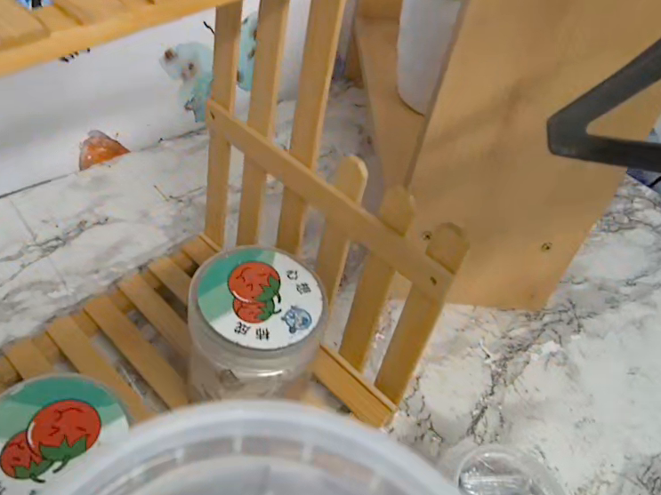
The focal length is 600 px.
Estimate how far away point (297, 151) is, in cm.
38.5
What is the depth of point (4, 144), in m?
0.549
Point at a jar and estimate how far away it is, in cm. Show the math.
Position in the image: (257, 296)
Opposite edges: (189, 324), (325, 321)
Span in pixels = √((325 − 189)² + (324 − 321)²) = 136 px
True span ≈ 7.8 cm
Depth = focal length × true span ÷ span in pixels = 600 × 7.8 ÷ 136 = 34.4 cm
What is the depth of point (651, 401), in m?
0.472
